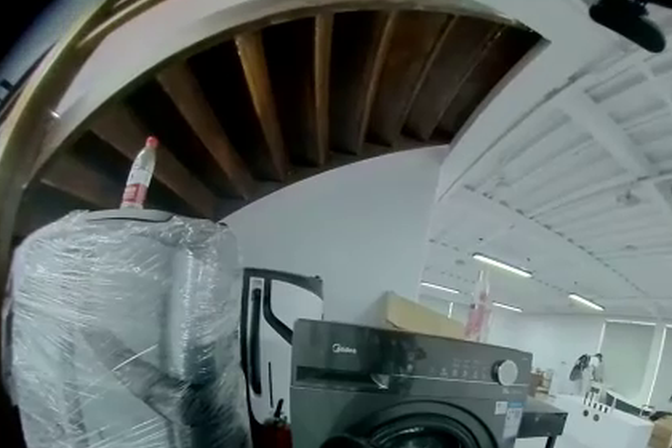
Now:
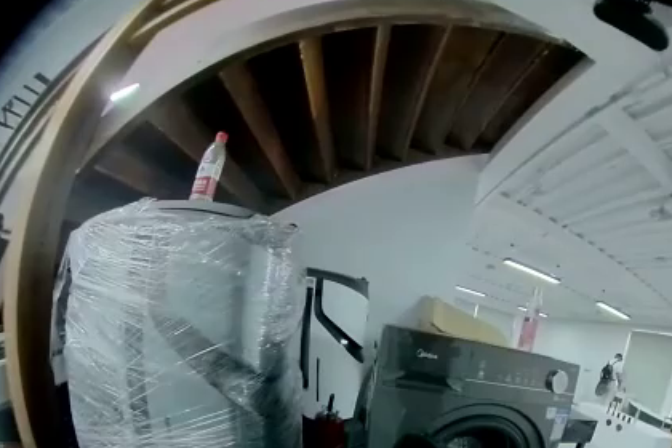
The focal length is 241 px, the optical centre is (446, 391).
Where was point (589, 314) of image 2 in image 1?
[563, 306]
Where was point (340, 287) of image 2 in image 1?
[290, 287]
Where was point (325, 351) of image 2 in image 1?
[276, 354]
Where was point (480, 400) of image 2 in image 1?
[414, 397]
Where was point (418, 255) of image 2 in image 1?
[377, 250]
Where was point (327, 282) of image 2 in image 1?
[275, 282]
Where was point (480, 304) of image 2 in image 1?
[454, 301]
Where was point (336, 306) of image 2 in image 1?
[287, 307]
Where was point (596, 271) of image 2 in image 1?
[566, 262]
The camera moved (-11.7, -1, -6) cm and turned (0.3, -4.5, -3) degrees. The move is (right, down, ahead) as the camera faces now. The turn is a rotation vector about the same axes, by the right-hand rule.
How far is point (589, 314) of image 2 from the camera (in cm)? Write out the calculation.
Match in image 1: (563, 306)
Lens distortion: too large to triangulate
Depth by eye ≈ 548.1 cm
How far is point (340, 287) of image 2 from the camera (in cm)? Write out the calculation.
Match in image 1: (290, 287)
Lens distortion: too large to triangulate
Depth by eye ≈ 119.3 cm
